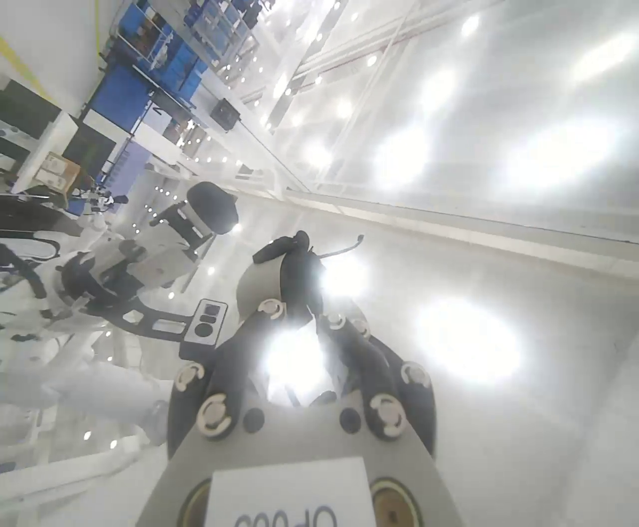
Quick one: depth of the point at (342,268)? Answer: about 2931mm
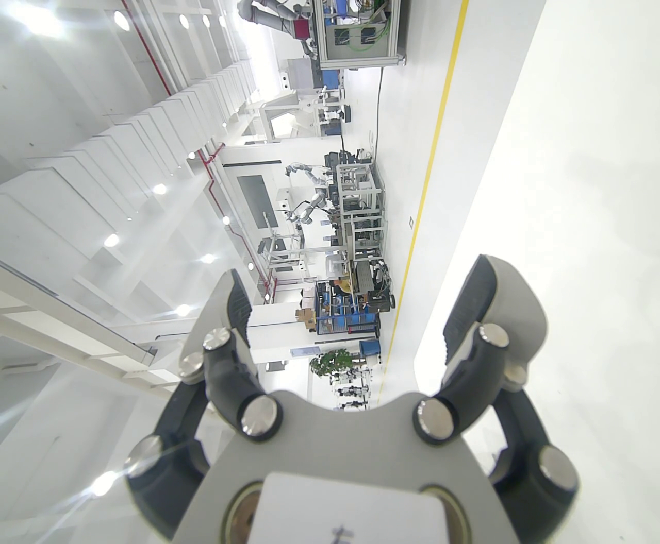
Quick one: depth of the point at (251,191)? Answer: about 6768mm
